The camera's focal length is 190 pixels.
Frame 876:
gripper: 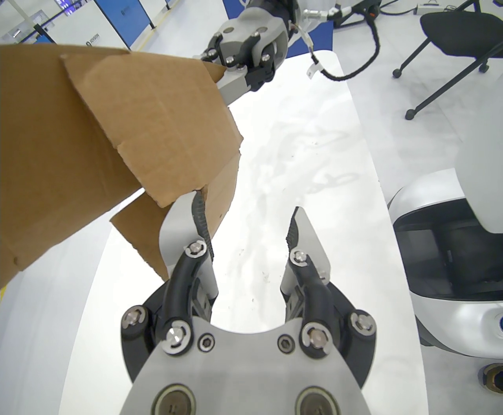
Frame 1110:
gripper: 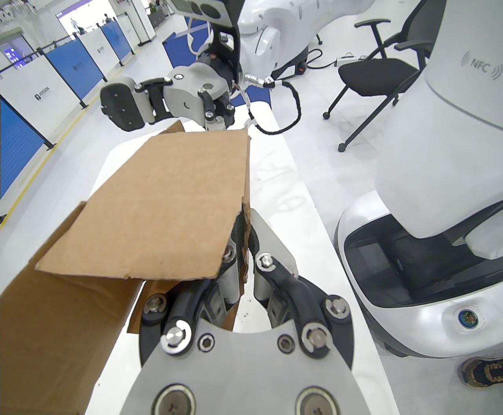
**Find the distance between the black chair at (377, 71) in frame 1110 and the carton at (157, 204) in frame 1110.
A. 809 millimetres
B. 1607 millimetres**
B

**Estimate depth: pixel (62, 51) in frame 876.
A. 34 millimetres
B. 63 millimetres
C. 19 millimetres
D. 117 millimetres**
B

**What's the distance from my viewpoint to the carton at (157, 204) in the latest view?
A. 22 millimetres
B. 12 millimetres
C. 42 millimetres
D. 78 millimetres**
D

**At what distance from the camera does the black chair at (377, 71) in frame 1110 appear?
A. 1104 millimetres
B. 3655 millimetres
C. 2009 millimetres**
A

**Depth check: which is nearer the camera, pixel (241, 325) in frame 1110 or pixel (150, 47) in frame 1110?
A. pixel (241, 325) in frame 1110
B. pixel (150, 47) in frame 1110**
A

